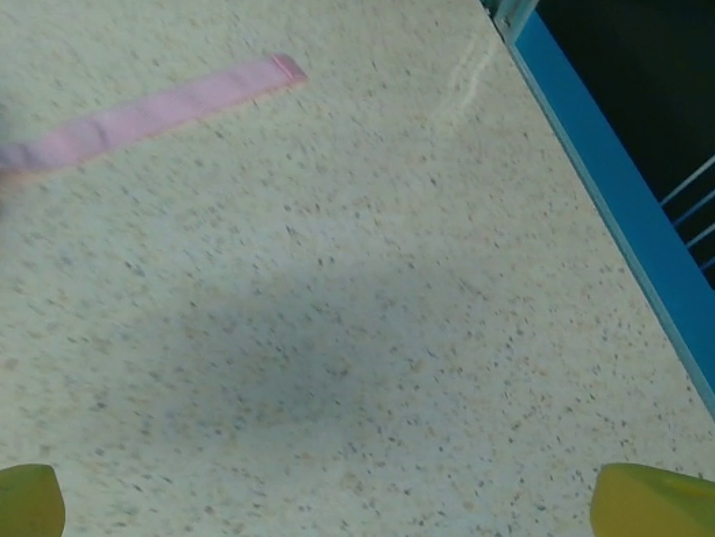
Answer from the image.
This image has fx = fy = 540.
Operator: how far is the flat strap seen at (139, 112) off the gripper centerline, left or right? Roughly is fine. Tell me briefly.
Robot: Close to 11 centimetres to the left.
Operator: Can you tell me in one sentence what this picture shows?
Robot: A speckled, light-coloured surface is seen from above, with a pink strip of material at the upper left, a blue edge along the right and two yellowish gripper tips at the bottom corners.
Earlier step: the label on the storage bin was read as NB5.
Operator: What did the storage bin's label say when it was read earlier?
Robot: The storage bin's label was read as NB5.
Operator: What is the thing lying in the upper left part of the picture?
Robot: It is a flat pink strip that looks like a strap or band.
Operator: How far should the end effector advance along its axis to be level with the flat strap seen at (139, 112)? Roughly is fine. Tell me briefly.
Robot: It's 27 centimetres.
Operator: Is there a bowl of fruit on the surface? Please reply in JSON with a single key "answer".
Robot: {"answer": "no"}
